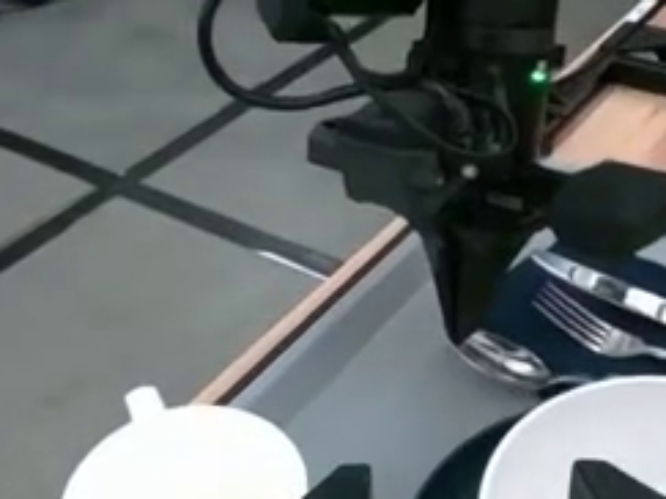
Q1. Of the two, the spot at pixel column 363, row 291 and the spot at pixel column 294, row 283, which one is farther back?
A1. the spot at pixel column 294, row 283

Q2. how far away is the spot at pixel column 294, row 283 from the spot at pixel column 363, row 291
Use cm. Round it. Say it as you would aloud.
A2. one hundred forty-eight centimetres

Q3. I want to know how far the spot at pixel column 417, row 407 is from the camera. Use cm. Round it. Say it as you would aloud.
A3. forty-six centimetres

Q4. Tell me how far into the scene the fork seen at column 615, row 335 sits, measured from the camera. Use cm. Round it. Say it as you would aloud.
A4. forty-seven centimetres

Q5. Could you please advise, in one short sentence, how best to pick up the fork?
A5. Please grip the fork gently by its handle, keeping clear of the tines.

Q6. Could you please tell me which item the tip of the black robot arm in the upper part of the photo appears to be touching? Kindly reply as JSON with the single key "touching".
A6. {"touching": "spoon"}

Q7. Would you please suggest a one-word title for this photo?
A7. Tableware

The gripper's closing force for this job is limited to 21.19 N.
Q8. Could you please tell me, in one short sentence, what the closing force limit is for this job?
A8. The closing force limit for this job is 21.19 N.

